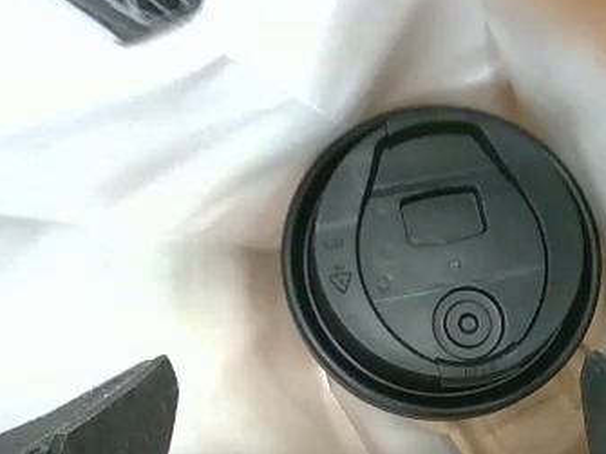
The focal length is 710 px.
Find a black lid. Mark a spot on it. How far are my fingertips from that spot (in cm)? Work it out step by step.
Where the fingertips would meet: at (377, 373), depth ≈ 14.9 cm
Black lid: at (440, 245), depth ≈ 18.5 cm
Forward = object depth − fingertip depth = 18.5 − 14.9 = 3.6 cm
Right of the fingertips ≈ 1.6 cm
Down from the fingertips ≈ -2.9 cm
Straight-line distance = √(forward² + right² + down²) = √(3.6² + 1.6² + (-2.9)²) = 4.9 cm
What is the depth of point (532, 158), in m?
0.187
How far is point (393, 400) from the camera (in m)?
0.187
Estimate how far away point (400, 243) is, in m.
0.186
